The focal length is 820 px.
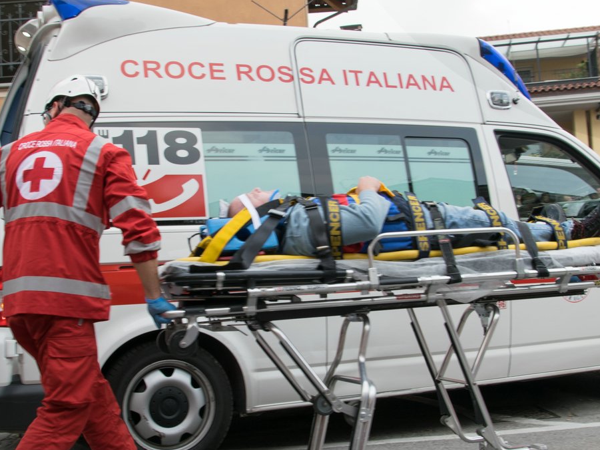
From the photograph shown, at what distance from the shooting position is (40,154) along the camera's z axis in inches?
133

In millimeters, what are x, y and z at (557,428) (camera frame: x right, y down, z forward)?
(1634, 1295, 5177)

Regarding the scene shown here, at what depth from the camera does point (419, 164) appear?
201 inches

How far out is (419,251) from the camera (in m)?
3.56

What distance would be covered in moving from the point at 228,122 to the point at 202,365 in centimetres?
139

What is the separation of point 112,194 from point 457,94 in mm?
2774

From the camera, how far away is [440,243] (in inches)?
140

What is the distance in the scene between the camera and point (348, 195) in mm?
3700

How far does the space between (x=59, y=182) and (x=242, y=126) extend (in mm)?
1571

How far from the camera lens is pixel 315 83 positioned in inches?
194

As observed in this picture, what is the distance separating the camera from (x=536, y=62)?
23779mm

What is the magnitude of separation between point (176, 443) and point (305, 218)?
1.75 m

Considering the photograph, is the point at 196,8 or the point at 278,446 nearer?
the point at 278,446

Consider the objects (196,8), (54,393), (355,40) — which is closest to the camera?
(54,393)

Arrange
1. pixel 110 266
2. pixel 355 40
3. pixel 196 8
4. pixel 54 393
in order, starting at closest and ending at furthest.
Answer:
pixel 54 393 < pixel 110 266 < pixel 355 40 < pixel 196 8

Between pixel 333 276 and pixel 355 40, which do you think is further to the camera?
pixel 355 40

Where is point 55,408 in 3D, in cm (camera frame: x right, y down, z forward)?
(-99, 75, 327)

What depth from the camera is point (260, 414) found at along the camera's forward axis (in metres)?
6.14

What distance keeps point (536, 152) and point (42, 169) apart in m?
3.41

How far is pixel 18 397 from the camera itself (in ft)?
13.7

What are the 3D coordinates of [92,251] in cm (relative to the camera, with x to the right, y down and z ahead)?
(-88, 11, 344)

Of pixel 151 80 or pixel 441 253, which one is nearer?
pixel 441 253

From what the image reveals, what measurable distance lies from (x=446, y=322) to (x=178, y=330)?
125cm
